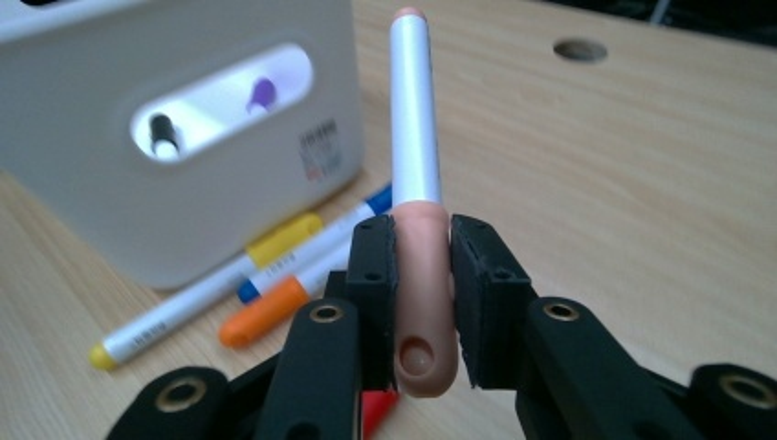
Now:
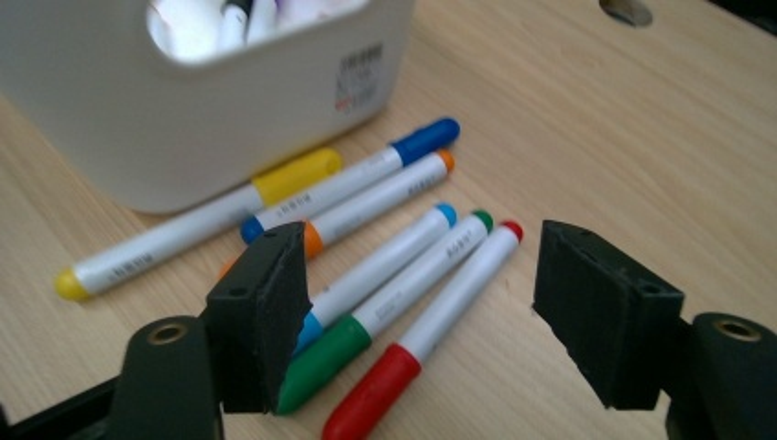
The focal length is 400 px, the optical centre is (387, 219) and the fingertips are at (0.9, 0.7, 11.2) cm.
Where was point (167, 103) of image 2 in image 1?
[158, 193]
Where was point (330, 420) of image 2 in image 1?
out of view
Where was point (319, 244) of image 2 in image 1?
[304, 295]
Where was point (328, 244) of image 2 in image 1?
[312, 294]
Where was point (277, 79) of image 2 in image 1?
[245, 162]
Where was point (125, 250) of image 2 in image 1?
[144, 321]
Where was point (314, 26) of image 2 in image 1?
[264, 118]
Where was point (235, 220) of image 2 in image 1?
[233, 285]
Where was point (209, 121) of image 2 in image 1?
[196, 203]
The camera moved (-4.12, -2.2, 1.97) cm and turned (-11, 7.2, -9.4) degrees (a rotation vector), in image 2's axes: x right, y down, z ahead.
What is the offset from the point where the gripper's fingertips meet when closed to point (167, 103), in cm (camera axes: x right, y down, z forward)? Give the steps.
Same point in image 1: (158, 193)
Lens distortion: small
Without the rotation = (158, 193) rotated by (11, -7.2, 9.4) degrees = (89, 61)
Disparity in x = 89 - 167 = -78 px
Pixels from centre = 89 - 387 = -298 px
Depth = (focal length · move right - pixels from centre · move ahead) / disparity = (400 · (-4.12) - (-298) · 1.97) / (-78) = (-1648 - (-587.06)) / (-78) = -1060.94 / (-78) = 13.6 cm
Right of the camera = (x - centre x) · depth / focal length = (167 - 387) · 13.6 / 400 = -7.5 cm
Down from the camera = (y - centre y) · depth / focal length = (103 - 219) · 13.6 / 400 = -3.9 cm
Offset = (right, down, depth) - fingertips = (-7.5, -3.9, 13.6) - (0.9, 0.7, 11.2) = (-8.4, -4.6, 2.4) cm
If I closed now, would that point be between the fingertips? no
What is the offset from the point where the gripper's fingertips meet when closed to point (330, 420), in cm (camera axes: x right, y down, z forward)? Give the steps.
Same point in image 1: out of view, so can't triangulate
Estimated depth ≈ 15.2 cm
Right of the camera = (x - centre x) · depth / focal length = (330 - 387) · 15.2 / 400 = -2.2 cm
Down from the camera = (y - centre y) · depth / focal length = (420 - 219) · 15.2 / 400 = 7.6 cm
Offset = (right, down, depth) - fingertips = (-2.2, 7.6, 15.2) - (0.9, 0.7, 11.2) = (-3.1, 6.9, 4.0) cm
If I closed now, would that point be between the fingertips? no
